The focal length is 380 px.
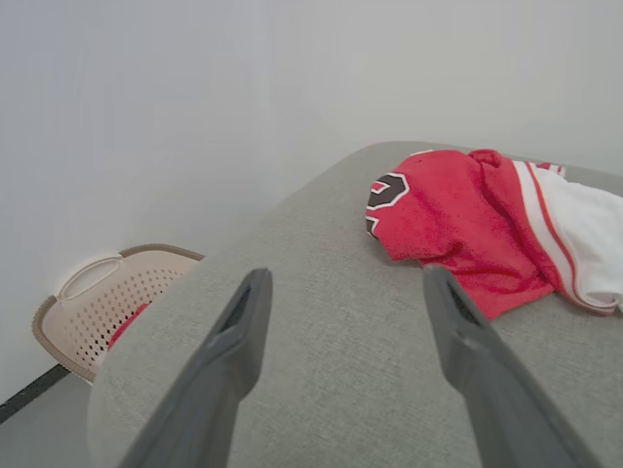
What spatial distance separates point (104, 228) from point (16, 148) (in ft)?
0.70

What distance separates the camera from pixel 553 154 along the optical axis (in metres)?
0.57

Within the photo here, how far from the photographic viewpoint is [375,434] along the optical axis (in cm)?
20.6

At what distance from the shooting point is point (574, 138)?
539 millimetres

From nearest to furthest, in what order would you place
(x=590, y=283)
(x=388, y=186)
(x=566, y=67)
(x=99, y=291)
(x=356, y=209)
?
(x=590, y=283), (x=388, y=186), (x=356, y=209), (x=566, y=67), (x=99, y=291)

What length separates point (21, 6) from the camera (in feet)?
1.86

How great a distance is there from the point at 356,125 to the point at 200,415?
74.7 cm

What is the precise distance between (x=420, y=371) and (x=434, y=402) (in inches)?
0.77

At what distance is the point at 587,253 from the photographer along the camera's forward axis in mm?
232

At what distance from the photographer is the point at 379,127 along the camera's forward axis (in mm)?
732

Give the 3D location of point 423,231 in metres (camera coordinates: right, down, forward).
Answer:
(0.081, -0.002, 0.271)

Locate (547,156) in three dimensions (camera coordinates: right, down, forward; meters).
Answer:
(0.379, -0.123, 0.573)

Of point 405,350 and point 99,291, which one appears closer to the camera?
point 405,350

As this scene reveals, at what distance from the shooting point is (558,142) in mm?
554

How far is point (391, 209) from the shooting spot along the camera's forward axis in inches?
11.06

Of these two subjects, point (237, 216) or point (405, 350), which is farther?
point (237, 216)

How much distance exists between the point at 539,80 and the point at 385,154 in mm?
284

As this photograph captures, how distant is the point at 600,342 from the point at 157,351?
0.29m

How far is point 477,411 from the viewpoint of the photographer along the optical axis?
7.1cm

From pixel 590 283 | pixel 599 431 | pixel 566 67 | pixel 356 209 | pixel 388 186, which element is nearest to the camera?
pixel 599 431

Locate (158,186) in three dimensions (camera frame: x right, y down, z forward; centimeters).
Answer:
(-32.3, -10.1, 83.9)

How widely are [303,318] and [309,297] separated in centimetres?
1.9

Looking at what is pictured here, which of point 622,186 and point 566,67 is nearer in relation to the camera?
point 622,186
